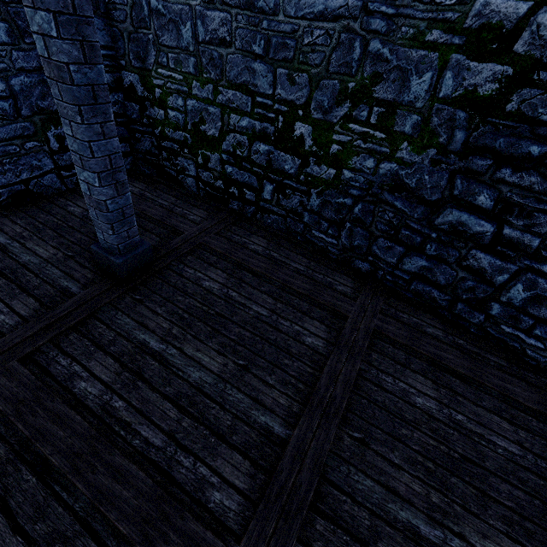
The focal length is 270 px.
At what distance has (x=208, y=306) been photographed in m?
3.62

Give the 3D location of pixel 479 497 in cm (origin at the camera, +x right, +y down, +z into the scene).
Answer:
(183, 199, 243)

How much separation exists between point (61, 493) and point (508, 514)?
367 centimetres

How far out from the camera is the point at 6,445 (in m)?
2.22

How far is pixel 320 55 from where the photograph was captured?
348cm

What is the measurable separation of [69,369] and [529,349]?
5445mm

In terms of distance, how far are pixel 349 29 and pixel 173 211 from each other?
382 cm

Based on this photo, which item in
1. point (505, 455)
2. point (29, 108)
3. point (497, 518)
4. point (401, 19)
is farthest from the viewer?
point (29, 108)

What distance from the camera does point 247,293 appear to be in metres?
3.89

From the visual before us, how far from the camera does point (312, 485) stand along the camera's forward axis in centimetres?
229

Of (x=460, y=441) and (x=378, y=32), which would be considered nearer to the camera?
(x=460, y=441)

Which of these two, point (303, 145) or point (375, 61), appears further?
point (303, 145)

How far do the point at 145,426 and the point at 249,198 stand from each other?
4.00 meters

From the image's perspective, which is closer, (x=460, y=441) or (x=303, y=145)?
(x=460, y=441)

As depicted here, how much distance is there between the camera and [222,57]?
4.11m

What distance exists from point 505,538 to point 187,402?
2.92 metres

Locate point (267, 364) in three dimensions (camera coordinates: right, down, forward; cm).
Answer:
(-7, 103, 310)

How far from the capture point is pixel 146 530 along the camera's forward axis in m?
1.95

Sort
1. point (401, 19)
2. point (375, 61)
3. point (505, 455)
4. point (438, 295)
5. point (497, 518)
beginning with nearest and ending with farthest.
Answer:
1. point (497, 518)
2. point (505, 455)
3. point (401, 19)
4. point (375, 61)
5. point (438, 295)

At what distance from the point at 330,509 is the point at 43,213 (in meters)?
5.71

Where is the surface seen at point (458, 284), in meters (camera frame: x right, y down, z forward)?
(2.57, 0.15, 3.80)

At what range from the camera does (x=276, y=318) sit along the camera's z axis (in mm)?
3627

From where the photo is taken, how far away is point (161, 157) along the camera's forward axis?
229 inches
